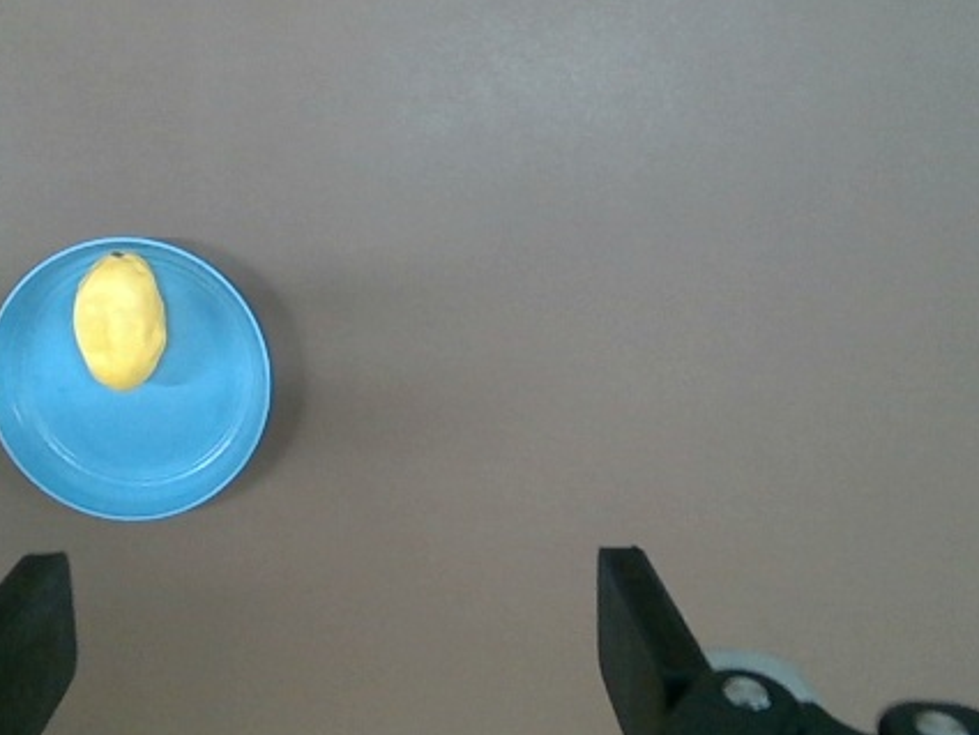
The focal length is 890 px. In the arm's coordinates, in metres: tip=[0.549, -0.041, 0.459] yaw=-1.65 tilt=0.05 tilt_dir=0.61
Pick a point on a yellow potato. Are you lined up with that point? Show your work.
Yellow potato: at (120, 305)
Going straight down, the gripper lands at: (394, 276)
Error right in the picture ≈ -0.172 m
Error up in the picture ≈ -0.011 m
Picture right, in the arm's axes = (cos(yaw), sin(yaw)) = (cos(-1.65), sin(-1.65)) = (-0.079, -0.997)
Picture up, in the arm's axes = (-sin(yaw), cos(yaw)) = (0.997, -0.079)
Move = error right × picture right + error up × picture up = -0.172 × (-0.079, -0.997) + (-0.011) × (0.997, -0.079) = (0.003, 0.172) m
New position = tip + move = (0.549, -0.041) + (0.003, 0.172) = (0.552, 0.131) m
Distance to move = √(0.003² + 0.172²) = 0.172 m
Lined up (within 0.02 m)? 0.172 ≥ 0.02, so no
